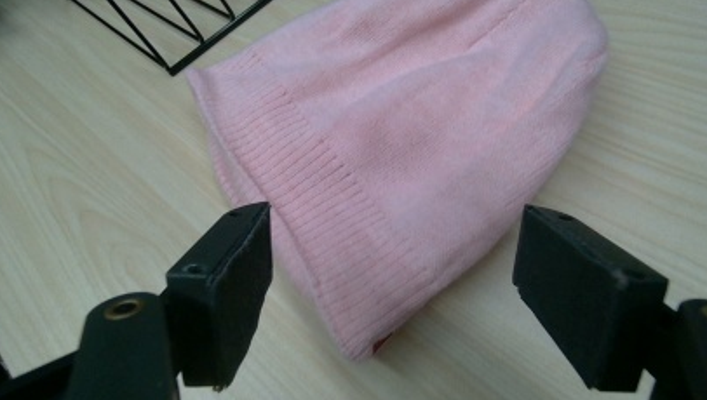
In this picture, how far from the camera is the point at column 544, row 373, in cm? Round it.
approximately 15 cm
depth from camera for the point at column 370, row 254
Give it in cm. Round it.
approximately 16 cm
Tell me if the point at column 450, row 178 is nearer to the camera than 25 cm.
yep
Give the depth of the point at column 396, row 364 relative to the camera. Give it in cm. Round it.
approximately 16 cm
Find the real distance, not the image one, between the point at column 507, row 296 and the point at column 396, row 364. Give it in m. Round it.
approximately 0.06 m
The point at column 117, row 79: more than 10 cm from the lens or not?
yep
